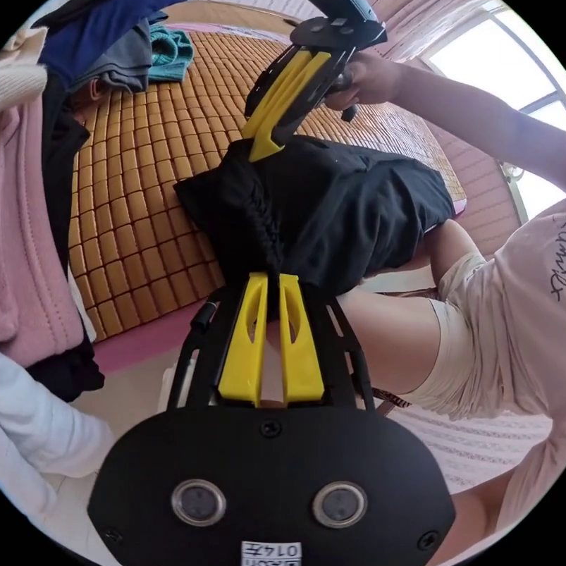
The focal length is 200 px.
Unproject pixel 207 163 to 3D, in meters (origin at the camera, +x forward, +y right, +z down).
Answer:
(0.239, -0.108, -0.171)

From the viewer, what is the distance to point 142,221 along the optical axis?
19.5 cm

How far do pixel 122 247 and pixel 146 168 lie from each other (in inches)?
4.57

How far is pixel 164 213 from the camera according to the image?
208 millimetres

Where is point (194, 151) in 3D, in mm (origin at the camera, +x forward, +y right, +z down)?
(233, -130, -193)

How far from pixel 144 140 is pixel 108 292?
0.739 ft

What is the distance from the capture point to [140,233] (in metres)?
0.19

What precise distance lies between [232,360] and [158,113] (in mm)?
390

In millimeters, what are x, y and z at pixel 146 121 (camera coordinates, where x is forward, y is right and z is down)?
(204, -220, -258)

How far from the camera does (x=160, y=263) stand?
0.662 ft

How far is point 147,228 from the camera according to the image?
0.20 metres

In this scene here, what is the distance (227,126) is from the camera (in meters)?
0.26

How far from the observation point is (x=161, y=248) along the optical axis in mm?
204

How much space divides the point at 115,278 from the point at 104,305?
0.110 feet

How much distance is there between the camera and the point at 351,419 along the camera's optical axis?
0.162 feet

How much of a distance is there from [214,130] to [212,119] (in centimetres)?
3.2

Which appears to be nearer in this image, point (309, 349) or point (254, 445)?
point (254, 445)

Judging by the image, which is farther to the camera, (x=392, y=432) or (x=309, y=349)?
(x=309, y=349)

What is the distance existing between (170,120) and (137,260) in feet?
0.79

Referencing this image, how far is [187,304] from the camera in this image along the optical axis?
212 millimetres
